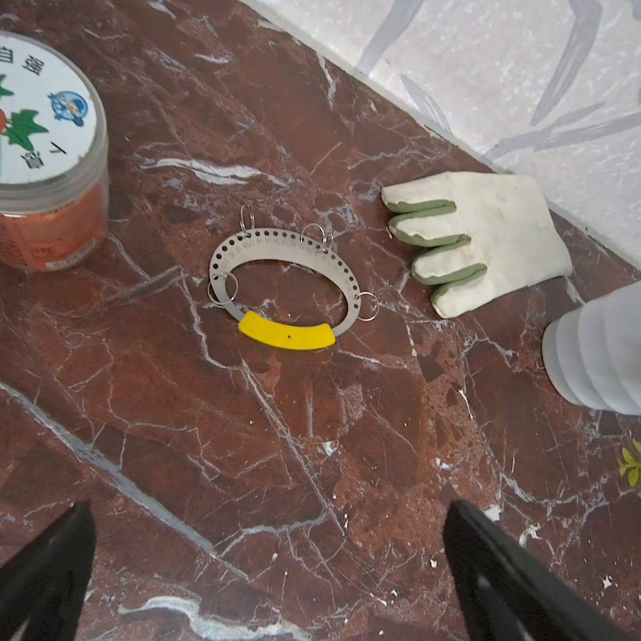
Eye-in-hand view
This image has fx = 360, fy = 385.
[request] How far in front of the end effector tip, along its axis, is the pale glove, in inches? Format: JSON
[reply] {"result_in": 13.1}
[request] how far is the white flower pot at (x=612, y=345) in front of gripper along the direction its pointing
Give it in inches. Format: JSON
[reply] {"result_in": 8.6}
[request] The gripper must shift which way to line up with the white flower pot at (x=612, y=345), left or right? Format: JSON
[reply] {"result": "right"}
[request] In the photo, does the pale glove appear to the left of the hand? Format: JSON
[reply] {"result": false}
